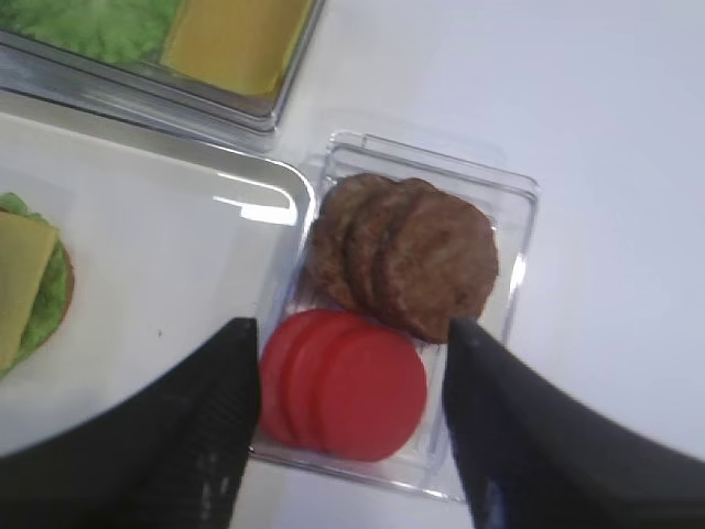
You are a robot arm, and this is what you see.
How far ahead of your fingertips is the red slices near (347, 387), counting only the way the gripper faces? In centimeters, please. Roughly 15.3 cm.
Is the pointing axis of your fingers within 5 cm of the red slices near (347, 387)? No.
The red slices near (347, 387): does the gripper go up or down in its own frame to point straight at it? Down.
